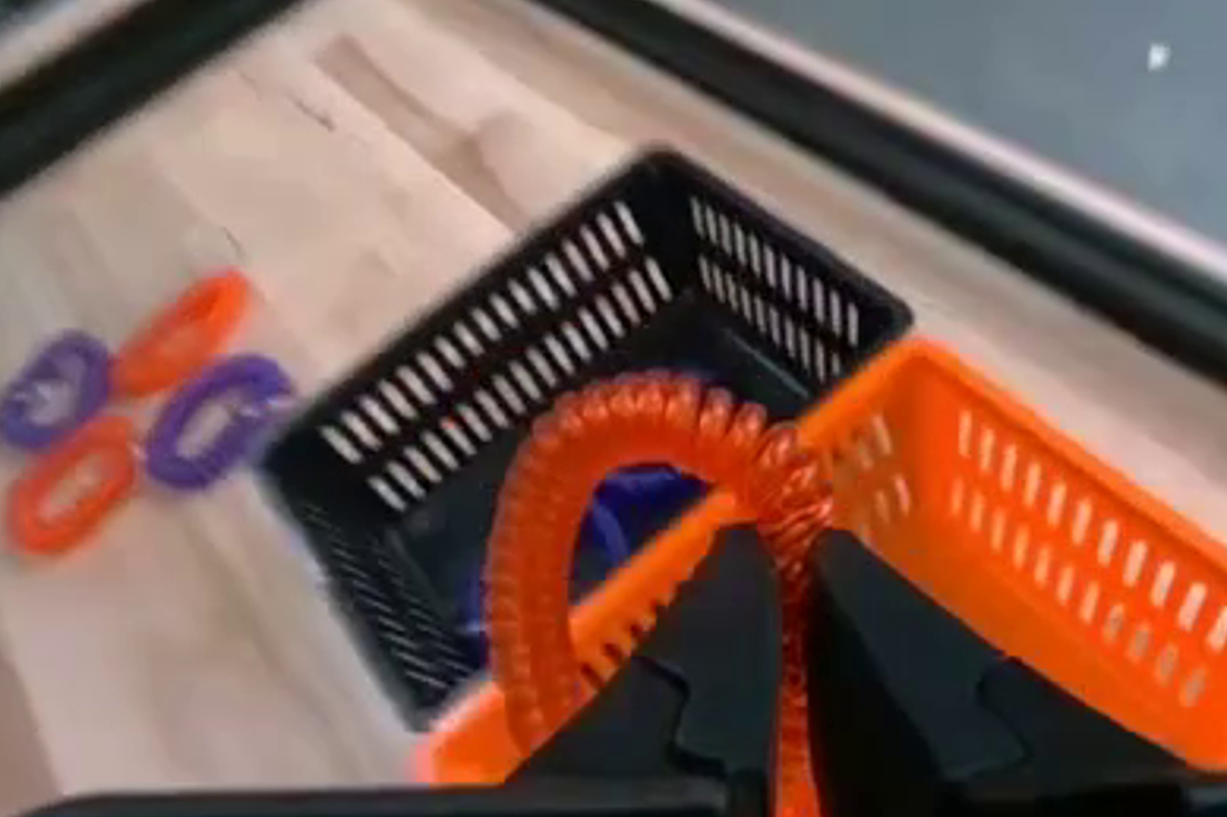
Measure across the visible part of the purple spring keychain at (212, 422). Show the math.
Physical size ~ 5.7 cm
Edge pixels: (157, 478), (273, 362)
Apparent size = sqrt((273 - 157)**2 + (478 - 362)**2) = 164 px
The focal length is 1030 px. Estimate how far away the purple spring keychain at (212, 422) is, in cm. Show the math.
Depth = focal length * physical size / apparent size = 1030 * 5.7 / 164 = 35.8 cm
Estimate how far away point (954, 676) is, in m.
0.07
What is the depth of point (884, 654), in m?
0.07
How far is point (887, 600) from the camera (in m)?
0.09
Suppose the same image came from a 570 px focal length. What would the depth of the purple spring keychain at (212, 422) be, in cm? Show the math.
Depth = focal length * physical size / apparent size = 570 * 5.7 / 164 = 19.8 cm
